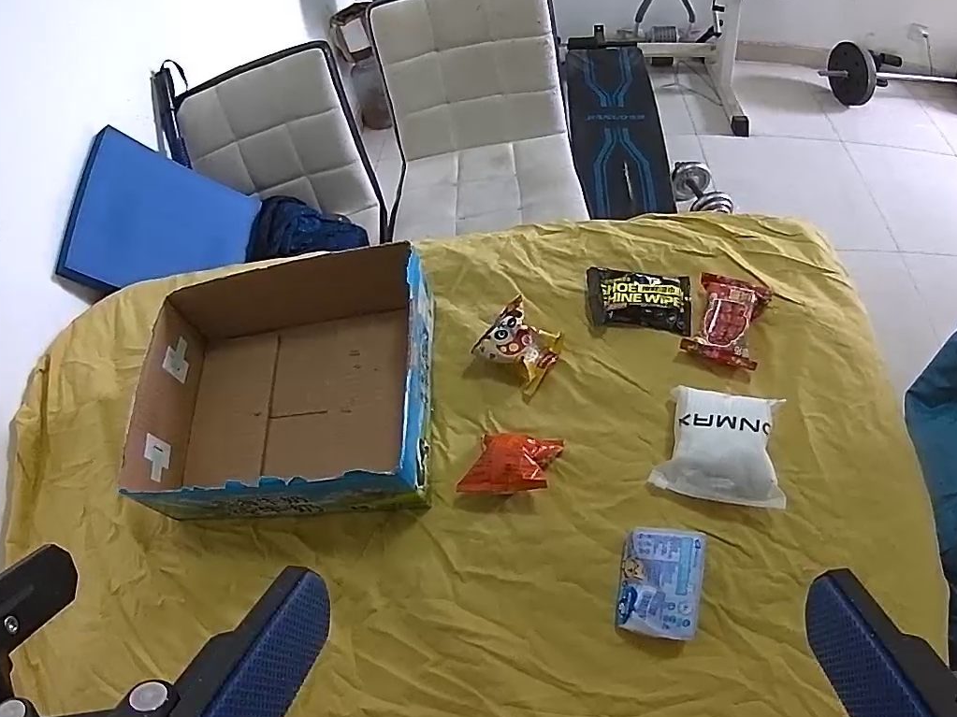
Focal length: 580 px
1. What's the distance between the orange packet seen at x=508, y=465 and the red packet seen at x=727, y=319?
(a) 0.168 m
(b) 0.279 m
(b) 0.279 m
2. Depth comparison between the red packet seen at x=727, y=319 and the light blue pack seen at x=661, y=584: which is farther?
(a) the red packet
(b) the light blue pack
(a) the red packet
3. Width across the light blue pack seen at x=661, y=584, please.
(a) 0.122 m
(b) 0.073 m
(b) 0.073 m
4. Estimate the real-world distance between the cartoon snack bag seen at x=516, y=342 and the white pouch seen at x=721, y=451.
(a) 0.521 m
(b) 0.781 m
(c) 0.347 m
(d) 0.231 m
(d) 0.231 m
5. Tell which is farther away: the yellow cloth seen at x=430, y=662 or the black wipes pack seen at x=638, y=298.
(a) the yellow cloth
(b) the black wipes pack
(b) the black wipes pack
